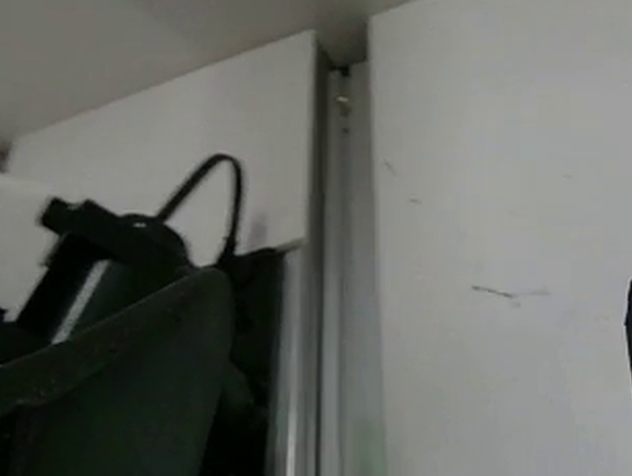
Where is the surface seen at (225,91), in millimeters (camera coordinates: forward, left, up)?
(600, 64, 106)

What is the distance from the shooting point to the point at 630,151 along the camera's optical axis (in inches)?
16.10

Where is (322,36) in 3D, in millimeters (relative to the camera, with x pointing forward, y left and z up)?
(600, -5, 150)

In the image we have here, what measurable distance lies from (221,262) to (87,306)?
14.7 centimetres

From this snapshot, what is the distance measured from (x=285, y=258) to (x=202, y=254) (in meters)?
0.06

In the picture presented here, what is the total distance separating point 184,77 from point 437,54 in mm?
209

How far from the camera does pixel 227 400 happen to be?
39.9 centimetres

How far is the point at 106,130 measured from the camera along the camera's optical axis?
0.65 meters

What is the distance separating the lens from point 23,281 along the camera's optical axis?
0.32 m

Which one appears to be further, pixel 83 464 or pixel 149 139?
pixel 149 139

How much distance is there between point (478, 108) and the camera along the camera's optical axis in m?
0.48

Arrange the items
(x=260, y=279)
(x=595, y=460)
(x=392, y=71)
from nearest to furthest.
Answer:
(x=595, y=460) < (x=260, y=279) < (x=392, y=71)

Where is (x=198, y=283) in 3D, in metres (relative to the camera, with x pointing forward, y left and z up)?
(0.141, 0.019, -0.007)

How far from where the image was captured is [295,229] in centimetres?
48.5

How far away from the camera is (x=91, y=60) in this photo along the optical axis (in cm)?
62.9

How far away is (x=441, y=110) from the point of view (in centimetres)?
49.6

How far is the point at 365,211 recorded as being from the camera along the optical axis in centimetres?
49.2

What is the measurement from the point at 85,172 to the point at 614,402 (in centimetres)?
42.7

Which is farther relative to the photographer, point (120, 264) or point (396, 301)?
point (396, 301)

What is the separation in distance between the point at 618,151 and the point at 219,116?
0.29 meters

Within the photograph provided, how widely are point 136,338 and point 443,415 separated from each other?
0.947ft

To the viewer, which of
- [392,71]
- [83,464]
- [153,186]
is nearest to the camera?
[83,464]

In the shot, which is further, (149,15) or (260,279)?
(149,15)
